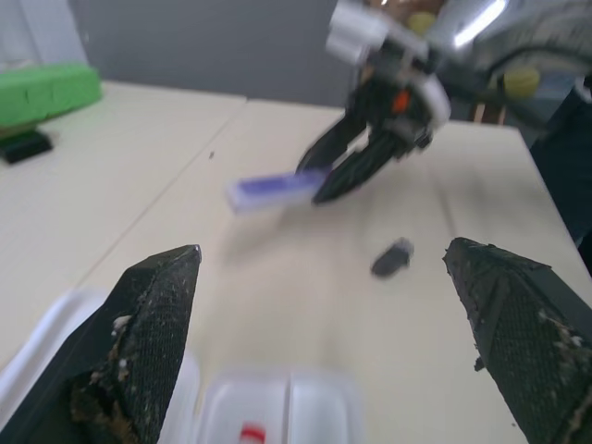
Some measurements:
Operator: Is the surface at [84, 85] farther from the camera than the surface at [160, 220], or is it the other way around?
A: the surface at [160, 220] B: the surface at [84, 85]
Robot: B
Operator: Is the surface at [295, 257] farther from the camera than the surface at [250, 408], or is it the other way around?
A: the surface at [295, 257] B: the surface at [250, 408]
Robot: A
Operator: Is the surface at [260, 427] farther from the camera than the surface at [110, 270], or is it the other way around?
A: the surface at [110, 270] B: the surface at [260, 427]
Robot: A
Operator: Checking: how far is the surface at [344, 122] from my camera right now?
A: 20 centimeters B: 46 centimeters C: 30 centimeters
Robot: C
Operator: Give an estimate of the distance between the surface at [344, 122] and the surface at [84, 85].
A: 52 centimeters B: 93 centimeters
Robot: A
